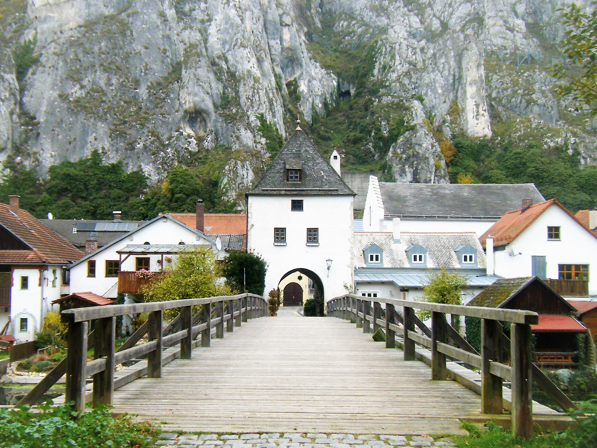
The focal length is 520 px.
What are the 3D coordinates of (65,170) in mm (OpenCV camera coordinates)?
(-32822, -7563, 74551)

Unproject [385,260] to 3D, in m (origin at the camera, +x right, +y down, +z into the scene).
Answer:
(6.14, 2.53, 36.69)

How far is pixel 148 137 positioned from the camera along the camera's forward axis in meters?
78.7

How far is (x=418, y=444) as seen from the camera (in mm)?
4195

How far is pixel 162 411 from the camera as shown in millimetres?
5045

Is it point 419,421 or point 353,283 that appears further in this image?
point 353,283

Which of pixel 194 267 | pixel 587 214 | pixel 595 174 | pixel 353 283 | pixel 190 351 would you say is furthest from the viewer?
pixel 595 174

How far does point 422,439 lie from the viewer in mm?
4307

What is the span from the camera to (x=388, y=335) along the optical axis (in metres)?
9.62

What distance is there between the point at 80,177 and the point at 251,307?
205 ft

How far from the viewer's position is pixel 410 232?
1578 inches

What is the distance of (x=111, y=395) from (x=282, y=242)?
90.7ft

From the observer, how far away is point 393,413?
507cm

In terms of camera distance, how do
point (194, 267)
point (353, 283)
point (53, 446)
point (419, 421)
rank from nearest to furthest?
point (53, 446)
point (419, 421)
point (194, 267)
point (353, 283)

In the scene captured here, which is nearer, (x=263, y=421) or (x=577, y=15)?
(x=263, y=421)

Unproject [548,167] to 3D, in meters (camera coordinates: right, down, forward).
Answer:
(37.93, -8.59, 78.94)

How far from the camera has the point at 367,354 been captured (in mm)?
8929

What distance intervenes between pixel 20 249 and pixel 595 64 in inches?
1355

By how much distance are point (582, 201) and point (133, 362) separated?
72.6 metres

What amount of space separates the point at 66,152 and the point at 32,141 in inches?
216

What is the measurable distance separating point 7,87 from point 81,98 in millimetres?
10390

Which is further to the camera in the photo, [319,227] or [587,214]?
[587,214]

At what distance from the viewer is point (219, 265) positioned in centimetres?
2747
